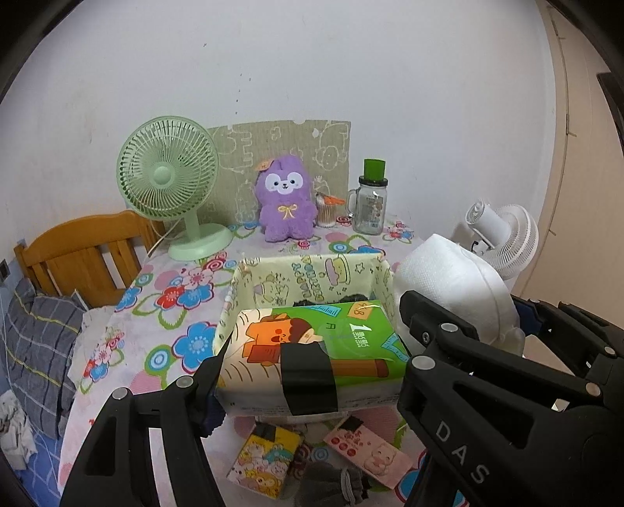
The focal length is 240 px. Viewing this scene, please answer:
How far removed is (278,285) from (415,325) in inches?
9.46

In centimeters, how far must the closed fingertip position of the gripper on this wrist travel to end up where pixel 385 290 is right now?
17.8

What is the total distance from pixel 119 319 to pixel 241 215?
1.416ft

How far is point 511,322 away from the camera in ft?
0.292

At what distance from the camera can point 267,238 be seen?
550 millimetres

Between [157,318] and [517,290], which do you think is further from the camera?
[517,290]

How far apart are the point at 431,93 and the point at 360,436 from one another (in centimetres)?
82.8

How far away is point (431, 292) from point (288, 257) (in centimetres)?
21.9

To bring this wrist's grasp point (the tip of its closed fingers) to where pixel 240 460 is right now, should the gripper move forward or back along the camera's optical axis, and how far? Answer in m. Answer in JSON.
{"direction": "forward", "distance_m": 0.031}

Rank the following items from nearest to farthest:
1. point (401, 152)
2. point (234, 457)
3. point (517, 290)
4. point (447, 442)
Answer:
point (447, 442)
point (234, 457)
point (401, 152)
point (517, 290)

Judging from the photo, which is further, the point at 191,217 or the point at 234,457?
the point at 191,217

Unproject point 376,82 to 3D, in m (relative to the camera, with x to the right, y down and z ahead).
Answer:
(0.169, -0.518, 0.485)

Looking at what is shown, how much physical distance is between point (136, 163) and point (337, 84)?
20.06 inches

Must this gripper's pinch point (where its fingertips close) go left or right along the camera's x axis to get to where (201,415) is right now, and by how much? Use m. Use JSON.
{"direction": "left", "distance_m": 0.037}

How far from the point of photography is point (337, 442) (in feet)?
0.635

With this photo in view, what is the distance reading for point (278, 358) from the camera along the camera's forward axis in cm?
8.3

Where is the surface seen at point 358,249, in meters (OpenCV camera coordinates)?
(0.098, -0.052, 0.526)

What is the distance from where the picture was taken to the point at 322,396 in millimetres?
74

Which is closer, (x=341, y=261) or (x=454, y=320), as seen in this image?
(x=454, y=320)

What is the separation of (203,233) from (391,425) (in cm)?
56.3

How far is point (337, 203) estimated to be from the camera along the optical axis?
0.555 m

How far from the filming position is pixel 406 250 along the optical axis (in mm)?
521

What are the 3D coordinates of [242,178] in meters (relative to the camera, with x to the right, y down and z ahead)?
(-0.194, -0.253, 0.590)

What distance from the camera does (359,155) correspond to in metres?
0.605

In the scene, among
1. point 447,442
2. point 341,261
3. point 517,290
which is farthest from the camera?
point 517,290

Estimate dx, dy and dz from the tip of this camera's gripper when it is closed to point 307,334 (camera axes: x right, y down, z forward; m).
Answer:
(-0.003, -0.010, -0.035)

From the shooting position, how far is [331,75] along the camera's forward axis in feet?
1.527
